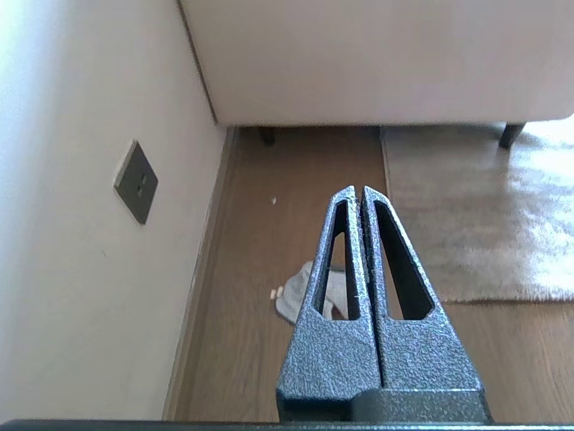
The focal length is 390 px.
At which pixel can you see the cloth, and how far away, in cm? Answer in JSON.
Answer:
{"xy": [294, 293], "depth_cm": 79.9}

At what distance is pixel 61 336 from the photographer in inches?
15.94

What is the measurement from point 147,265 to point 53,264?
19.8 centimetres

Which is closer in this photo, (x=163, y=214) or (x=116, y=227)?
(x=116, y=227)

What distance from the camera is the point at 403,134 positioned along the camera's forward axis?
3.480 ft

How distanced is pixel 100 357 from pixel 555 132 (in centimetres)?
117.9

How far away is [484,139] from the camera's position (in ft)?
3.37

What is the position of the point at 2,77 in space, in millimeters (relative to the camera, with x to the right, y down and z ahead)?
(-228, -111, 340)

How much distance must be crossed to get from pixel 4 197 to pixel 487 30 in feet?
2.55

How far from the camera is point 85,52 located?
0.45 meters

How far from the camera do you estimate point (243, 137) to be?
111.4 centimetres

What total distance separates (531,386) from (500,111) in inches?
22.67

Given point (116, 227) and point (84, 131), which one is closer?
point (84, 131)

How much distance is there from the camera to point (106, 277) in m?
0.48

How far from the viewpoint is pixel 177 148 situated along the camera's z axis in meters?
0.70

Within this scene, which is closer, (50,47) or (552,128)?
(50,47)

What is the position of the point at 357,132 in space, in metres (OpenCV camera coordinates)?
(0.199, -0.231, 1.081)

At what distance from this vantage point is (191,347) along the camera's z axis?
0.72 m
